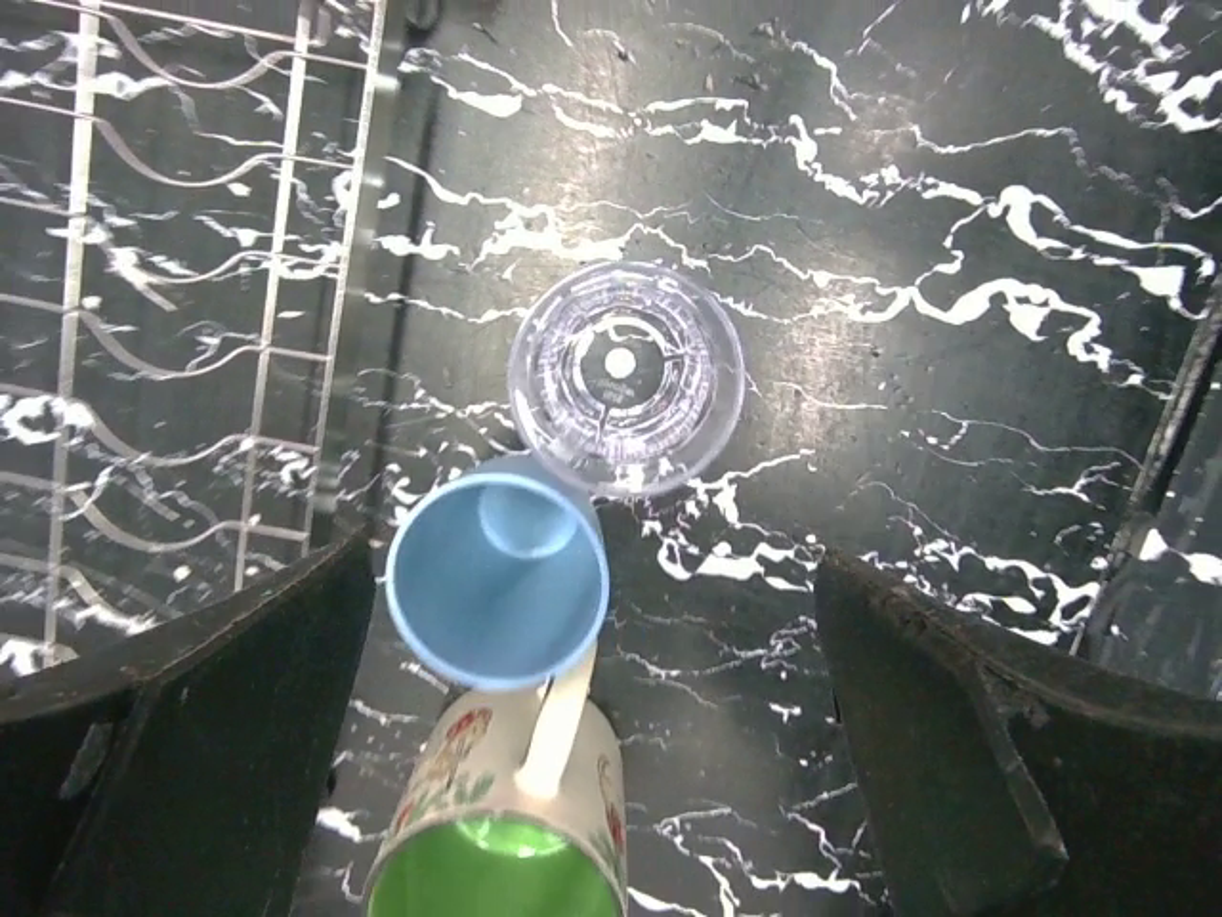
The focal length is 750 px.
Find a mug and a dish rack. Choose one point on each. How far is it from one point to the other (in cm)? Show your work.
Mug: at (537, 753), depth ≈ 28.4 cm
Dish rack: at (172, 386), depth ≈ 35.6 cm
Offset across the image ≈ 23.3 cm
Depth offset = 35.6 - 28.4 = 7.2 cm
Distance = √(offset across the image² + depth offset²) = √(23.3² + 7.2²) = 24.4 cm
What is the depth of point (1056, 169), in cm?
33.0
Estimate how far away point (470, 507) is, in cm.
33.3
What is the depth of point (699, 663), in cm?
37.8
